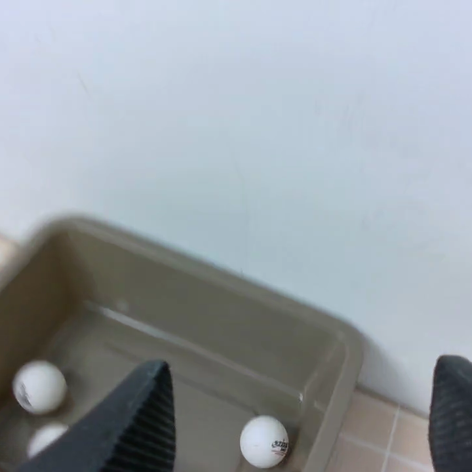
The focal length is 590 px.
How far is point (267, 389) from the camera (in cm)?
54.8
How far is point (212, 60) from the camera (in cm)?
36.6
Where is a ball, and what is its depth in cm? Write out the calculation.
Location: (263, 438)
Edge pixels: (240, 442), (288, 442)
Size in the image = 288 - 240 = 48 px
True size ≈ 4.0 cm
Depth = focal length × true size / size in the image = 590 × 4.0 / 48 = 49.2 cm
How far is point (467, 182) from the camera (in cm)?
35.8
